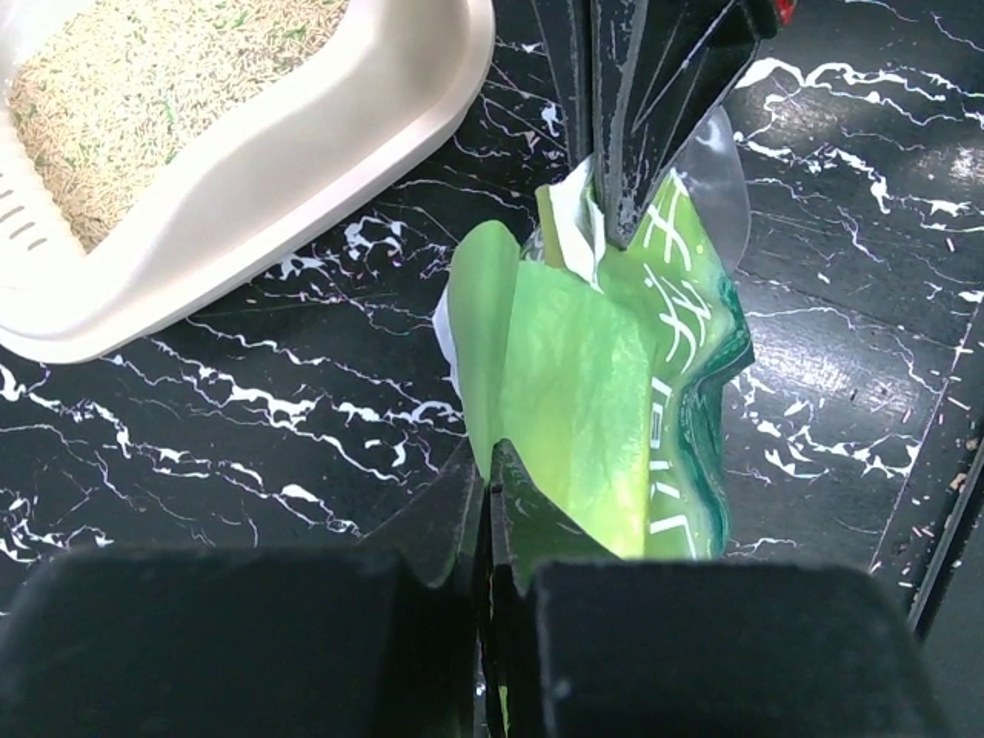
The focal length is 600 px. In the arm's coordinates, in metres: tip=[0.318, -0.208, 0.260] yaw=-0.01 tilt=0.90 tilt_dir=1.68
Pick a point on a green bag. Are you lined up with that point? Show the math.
Green bag: pixel (592, 354)
Spot straight below the gripper: (541, 416)
Error right in the picture ≈ 0.027 m
Error up in the picture ≈ 0.027 m
Picture right, in the arm's axes = (cos(yaw), sin(yaw)) = (cos(-0.01), sin(-0.01)) = (1.000, -0.010)
Picture up, in the arm's axes = (-sin(yaw), cos(yaw)) = (0.010, 1.000)
Move = error right · picture right + error up · picture up = 0.027 · (1.000, -0.010) + 0.027 · (0.010, 1.000) = (0.027, 0.027) m
New position = tip + move = (0.318, -0.208) + (0.027, 0.027) = (0.345, -0.181) m
Length of the move = √(0.027² + 0.027²) = 0.038 m
Lined up (within 0.02 m)? 0.038 ≥ 0.02, so no
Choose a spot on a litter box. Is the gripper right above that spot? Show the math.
Litter box: pixel (302, 154)
Spot straight below the gripper: (541, 416)
Error right in the picture ≈ -0.112 m
Error up in the picture ≈ 0.131 m
Picture right, in the arm's axes = (cos(yaw), sin(yaw)) = (cos(-0.01), sin(-0.01)) = (1.000, -0.010)
Picture up, in the arm's axes = (-sin(yaw), cos(yaw)) = (0.010, 1.000)
Move = error right · picture right + error up · picture up = -0.112 · (1.000, -0.010) + 0.131 · (0.010, 1.000) = (-0.111, 0.132) m
New position = tip + move = (0.318, -0.208) + (-0.111, 0.132) = (0.207, -0.076) m
Length of the move = √((-0.111)² + 0.132²) = 0.172 m
Lined up (within 0.02 m)? 0.172 ≥ 0.02, so no
